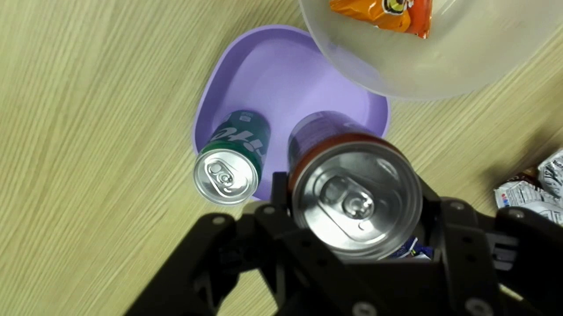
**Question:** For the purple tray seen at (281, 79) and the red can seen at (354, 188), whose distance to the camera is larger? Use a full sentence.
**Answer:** Between the red can seen at (354, 188) and the purple tray seen at (281, 79), the one that lies farther from the camera is the purple tray.

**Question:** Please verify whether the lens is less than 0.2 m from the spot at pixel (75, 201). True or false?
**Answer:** False.

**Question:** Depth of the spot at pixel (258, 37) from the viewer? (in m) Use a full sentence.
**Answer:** Looking through the camera, the spot at pixel (258, 37) is about 0.302 m away.

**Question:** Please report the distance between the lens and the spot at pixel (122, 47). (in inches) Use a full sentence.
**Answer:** Looking through the camera, the spot at pixel (122, 47) is about 12.7 in away.

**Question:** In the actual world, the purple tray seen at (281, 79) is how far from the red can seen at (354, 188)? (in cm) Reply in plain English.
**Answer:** Straight-line distance, the purple tray seen at (281, 79) to the red can seen at (354, 188): 21.9 cm.

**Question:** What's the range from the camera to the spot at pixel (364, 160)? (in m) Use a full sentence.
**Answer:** From the lens, the spot at pixel (364, 160) is about 0.137 m away.

